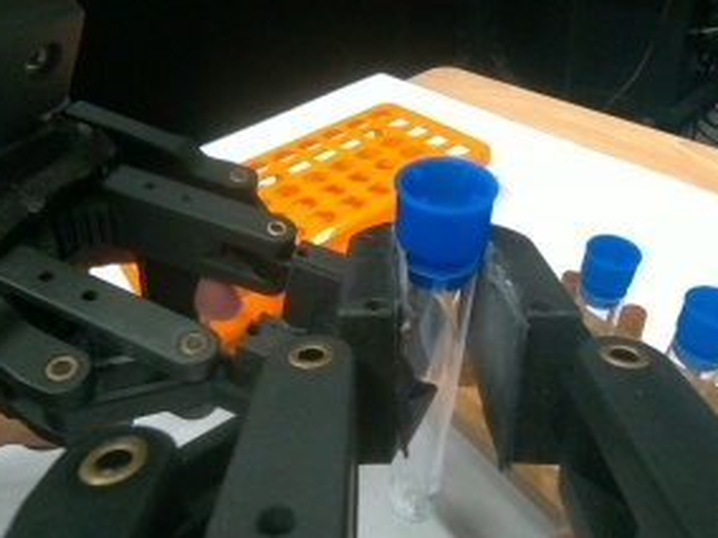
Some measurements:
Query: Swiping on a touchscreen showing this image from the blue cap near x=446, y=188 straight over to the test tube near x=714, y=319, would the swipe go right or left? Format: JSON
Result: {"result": "right"}
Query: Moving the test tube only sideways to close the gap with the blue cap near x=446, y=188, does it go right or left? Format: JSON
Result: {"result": "left"}
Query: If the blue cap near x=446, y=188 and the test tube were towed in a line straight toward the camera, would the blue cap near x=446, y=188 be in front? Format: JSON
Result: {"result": "yes"}
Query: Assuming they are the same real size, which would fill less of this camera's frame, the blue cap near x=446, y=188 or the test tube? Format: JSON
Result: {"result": "the test tube"}
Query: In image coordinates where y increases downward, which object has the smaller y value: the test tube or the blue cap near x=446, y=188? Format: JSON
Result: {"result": "the blue cap"}
